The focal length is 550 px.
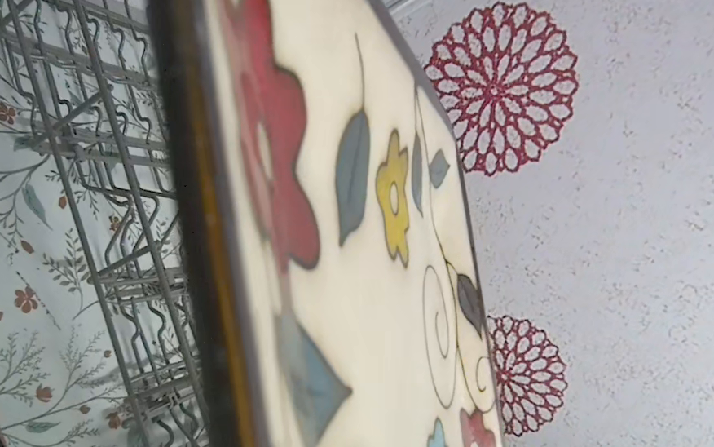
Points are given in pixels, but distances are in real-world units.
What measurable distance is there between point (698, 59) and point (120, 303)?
0.695 meters

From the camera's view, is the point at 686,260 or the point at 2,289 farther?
the point at 686,260

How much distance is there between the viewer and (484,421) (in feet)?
0.651

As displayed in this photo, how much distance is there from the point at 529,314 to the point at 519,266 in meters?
0.066

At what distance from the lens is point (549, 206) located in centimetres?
76.4

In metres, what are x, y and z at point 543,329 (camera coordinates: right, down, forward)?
(0.261, 0.144, 0.774)

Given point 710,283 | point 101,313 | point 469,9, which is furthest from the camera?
point 469,9

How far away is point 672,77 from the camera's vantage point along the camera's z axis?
2.313 feet

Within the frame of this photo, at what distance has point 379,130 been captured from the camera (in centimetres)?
13.1

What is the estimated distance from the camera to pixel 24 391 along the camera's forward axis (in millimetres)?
337

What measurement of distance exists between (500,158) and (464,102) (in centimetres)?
9.1

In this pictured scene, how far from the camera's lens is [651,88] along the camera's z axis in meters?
0.714

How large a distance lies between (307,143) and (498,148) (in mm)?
732

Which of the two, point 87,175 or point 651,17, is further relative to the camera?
point 651,17

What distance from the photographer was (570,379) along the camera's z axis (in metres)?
0.763

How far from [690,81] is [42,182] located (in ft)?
2.332

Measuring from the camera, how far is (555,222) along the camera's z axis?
2.503 ft

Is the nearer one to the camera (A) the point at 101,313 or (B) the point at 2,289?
(B) the point at 2,289

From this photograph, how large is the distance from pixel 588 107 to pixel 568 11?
0.116m

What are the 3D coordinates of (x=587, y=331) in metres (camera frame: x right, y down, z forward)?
(0.315, 0.143, 0.753)

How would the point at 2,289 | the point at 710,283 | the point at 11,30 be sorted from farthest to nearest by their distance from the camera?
the point at 710,283 → the point at 11,30 → the point at 2,289

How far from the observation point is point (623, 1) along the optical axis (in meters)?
0.722

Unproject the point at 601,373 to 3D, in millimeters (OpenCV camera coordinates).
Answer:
(335, 198, 748)
